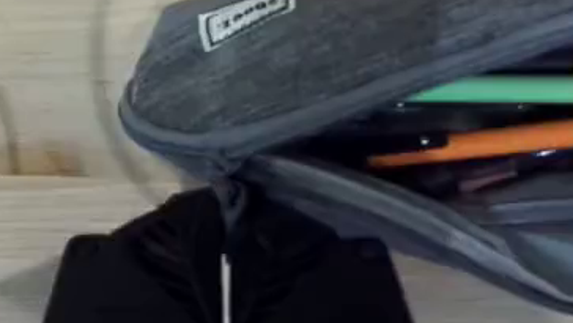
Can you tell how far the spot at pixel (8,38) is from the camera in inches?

10.1

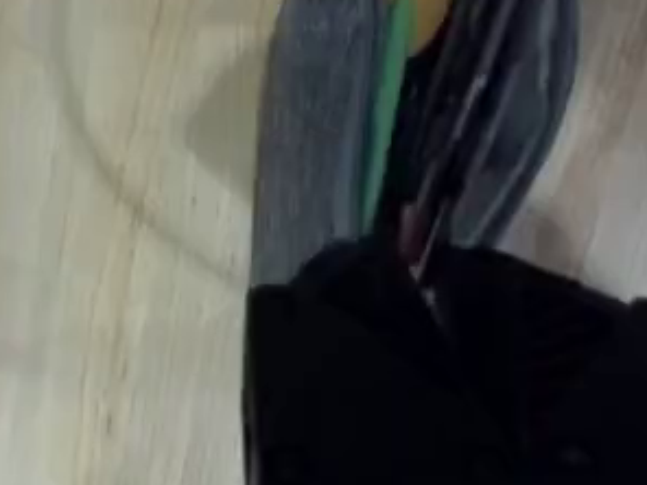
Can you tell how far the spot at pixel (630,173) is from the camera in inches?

13.6

